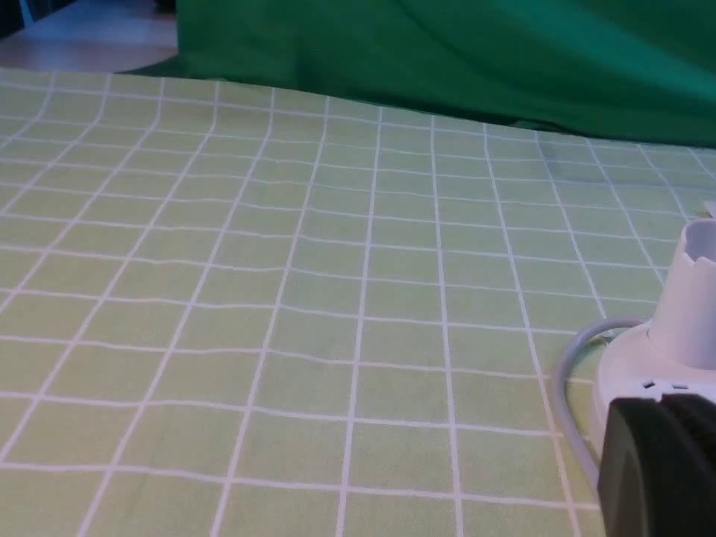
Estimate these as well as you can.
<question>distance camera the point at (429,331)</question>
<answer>38 cm</answer>
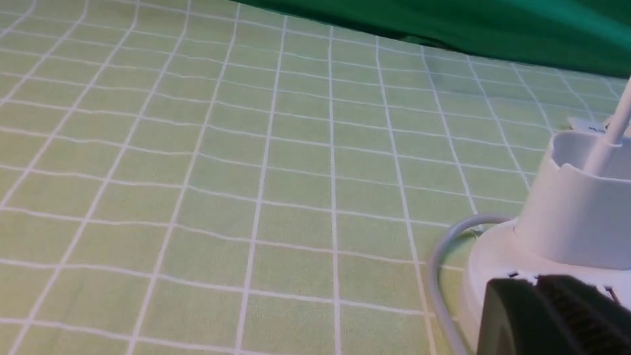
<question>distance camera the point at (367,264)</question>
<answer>36 cm</answer>
